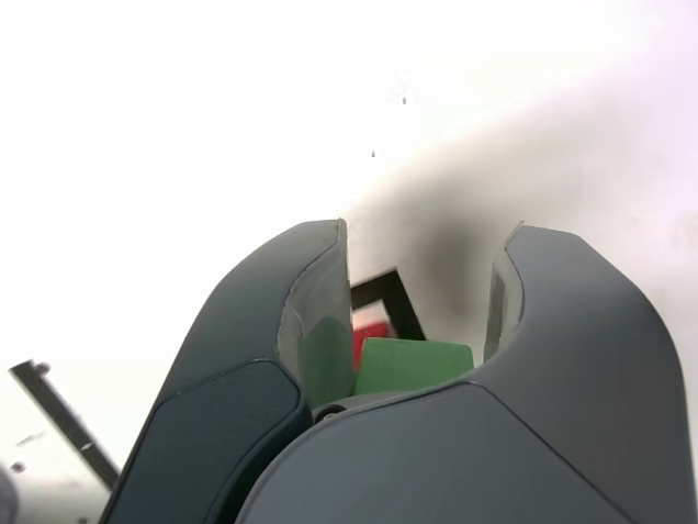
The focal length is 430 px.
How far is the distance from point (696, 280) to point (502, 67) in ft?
0.637

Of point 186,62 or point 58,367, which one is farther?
point 58,367

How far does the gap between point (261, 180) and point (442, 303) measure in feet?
0.471

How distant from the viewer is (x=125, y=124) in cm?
25.4

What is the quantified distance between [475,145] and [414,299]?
106mm

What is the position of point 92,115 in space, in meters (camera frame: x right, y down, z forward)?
(-0.153, -0.087, 0.252)

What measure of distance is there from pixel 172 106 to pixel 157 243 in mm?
87

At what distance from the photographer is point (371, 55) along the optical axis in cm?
24.1

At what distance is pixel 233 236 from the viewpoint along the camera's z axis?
27.6 cm

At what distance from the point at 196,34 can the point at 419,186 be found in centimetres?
15.5

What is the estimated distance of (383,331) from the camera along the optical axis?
0.974ft

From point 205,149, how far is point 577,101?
0.222 metres

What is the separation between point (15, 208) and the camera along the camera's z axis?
10.66 inches

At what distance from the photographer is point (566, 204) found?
0.269 metres

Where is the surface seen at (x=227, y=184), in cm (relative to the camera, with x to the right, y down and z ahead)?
(-7.5, -4.8, 26.5)

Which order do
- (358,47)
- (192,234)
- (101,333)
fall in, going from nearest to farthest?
1. (358,47)
2. (192,234)
3. (101,333)

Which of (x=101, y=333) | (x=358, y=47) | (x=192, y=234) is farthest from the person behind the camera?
(x=101, y=333)

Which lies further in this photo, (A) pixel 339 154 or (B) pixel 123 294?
(B) pixel 123 294

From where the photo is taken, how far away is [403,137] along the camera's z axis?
25.6cm

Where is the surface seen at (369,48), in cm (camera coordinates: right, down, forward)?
(1.1, -12.0, 24.0)

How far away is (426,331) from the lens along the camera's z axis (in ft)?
0.977

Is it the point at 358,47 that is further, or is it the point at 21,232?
the point at 21,232

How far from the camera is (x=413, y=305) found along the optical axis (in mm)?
291
